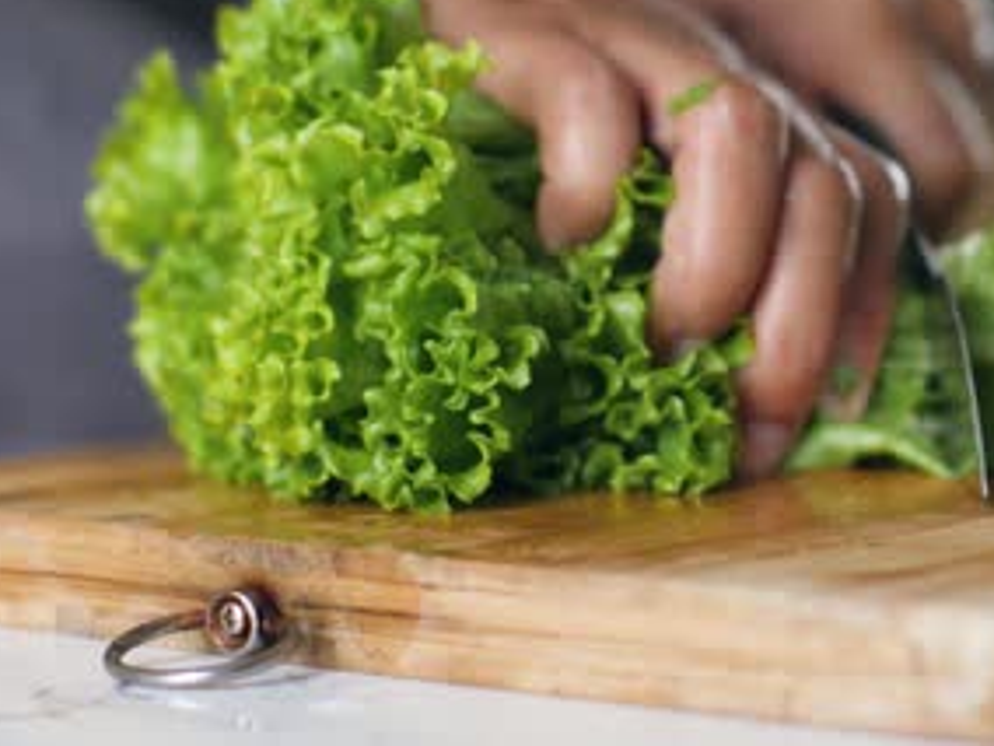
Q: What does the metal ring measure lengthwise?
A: about 4.7cm
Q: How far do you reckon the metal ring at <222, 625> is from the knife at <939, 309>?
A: about 24.3cm
